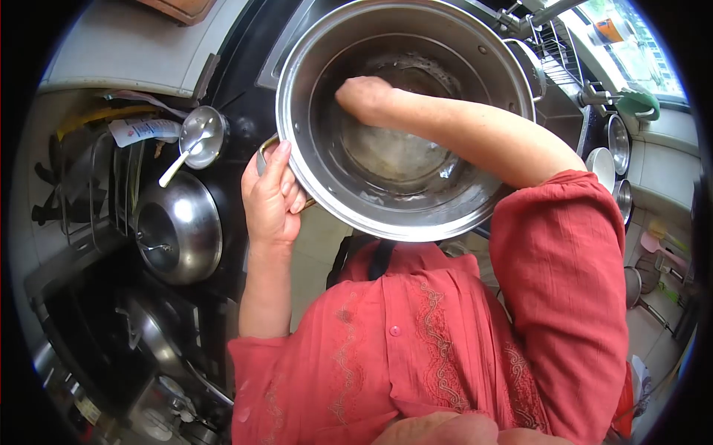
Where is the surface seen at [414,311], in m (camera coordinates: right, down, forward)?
(0.061, 0.089, 0.237)

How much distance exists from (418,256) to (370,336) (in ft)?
0.654

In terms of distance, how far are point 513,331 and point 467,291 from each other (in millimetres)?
71

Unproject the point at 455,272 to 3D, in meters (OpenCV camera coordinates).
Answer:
(0.116, 0.050, 0.257)

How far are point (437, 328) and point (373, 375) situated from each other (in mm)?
78

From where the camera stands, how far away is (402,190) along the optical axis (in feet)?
1.279

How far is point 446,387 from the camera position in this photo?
15.5 cm

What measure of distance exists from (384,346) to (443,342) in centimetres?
6.5

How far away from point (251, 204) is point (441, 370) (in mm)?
247

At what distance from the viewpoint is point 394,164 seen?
1.277ft

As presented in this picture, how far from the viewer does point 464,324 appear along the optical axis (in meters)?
0.189

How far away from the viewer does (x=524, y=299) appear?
14.4 centimetres

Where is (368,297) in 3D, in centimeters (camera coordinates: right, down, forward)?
(1.1, 8.4, 28.0)

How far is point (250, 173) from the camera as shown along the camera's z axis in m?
0.232

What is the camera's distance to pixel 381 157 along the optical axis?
38.6 centimetres

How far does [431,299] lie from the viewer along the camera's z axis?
9.25 inches

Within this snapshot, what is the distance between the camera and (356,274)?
0.418 metres

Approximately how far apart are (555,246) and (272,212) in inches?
10.10
